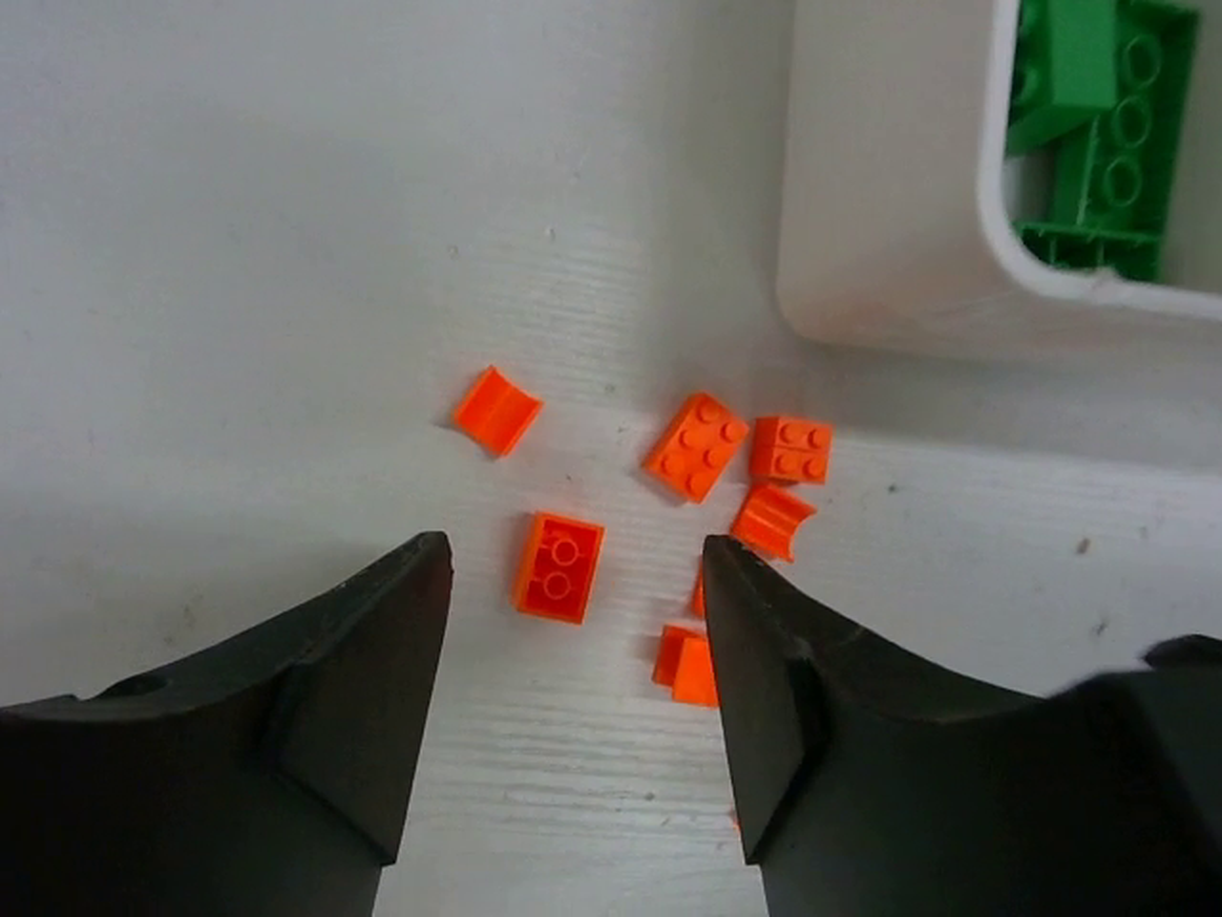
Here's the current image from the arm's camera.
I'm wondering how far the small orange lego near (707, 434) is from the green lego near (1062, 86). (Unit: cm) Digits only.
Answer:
12
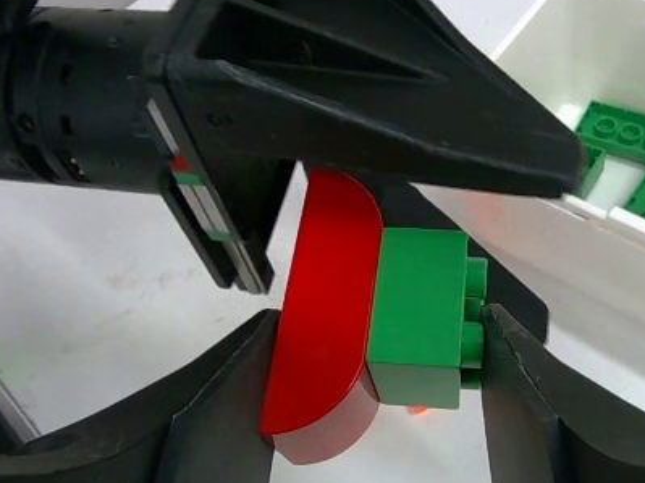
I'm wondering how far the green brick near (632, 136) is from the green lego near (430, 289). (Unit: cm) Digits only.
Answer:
31
